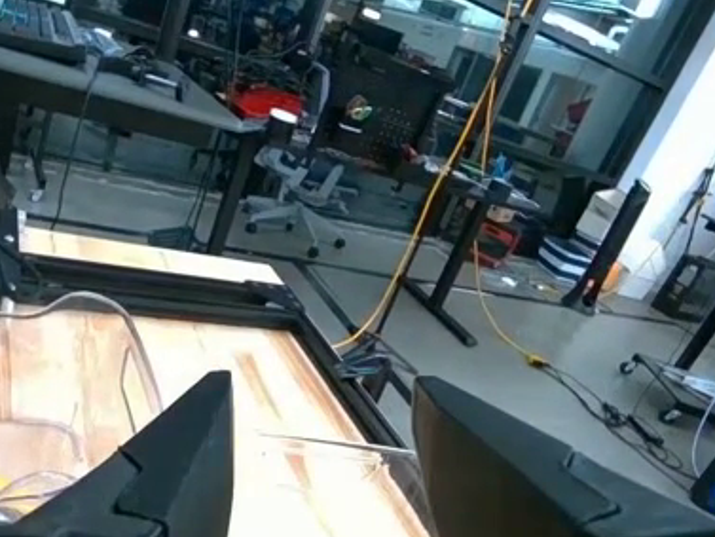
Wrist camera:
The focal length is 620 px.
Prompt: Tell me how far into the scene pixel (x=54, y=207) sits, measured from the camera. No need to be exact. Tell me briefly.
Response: It's 2.8 m away.

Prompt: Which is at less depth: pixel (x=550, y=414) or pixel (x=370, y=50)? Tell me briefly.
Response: Pixel (x=370, y=50).

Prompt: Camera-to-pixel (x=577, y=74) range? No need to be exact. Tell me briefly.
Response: 4.8 m or so.

